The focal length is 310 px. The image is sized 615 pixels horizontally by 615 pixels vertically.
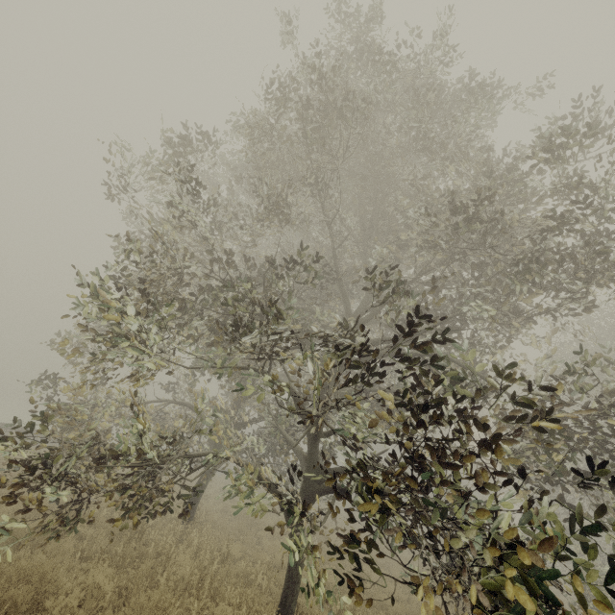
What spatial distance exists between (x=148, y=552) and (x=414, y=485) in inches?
292

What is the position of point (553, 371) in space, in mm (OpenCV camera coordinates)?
(5642, 1468, 7066)

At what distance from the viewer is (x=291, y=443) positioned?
831 cm

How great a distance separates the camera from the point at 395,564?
13.6m

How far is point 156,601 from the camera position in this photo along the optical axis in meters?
5.23

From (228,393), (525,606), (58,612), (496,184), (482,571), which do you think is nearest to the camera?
(525,606)

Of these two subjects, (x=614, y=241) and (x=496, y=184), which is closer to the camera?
(x=614, y=241)

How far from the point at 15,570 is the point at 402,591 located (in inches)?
444

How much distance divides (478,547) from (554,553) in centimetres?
58

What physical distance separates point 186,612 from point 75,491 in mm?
3213

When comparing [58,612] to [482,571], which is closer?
[482,571]

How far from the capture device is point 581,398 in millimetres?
4480

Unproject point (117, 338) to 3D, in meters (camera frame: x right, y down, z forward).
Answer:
(-2.46, 0.41, 3.99)

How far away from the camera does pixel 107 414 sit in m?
6.57

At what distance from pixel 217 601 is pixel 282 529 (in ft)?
9.08

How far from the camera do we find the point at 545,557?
3105 mm

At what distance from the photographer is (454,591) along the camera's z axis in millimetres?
2846

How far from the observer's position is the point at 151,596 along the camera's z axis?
5.87 m

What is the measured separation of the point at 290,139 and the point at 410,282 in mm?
4898

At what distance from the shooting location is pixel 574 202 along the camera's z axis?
4.79 meters

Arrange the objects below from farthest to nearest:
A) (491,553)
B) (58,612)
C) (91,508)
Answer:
(91,508) > (58,612) > (491,553)

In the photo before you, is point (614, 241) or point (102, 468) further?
point (102, 468)

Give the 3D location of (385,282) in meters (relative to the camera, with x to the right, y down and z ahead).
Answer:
(1.27, -0.40, 4.97)
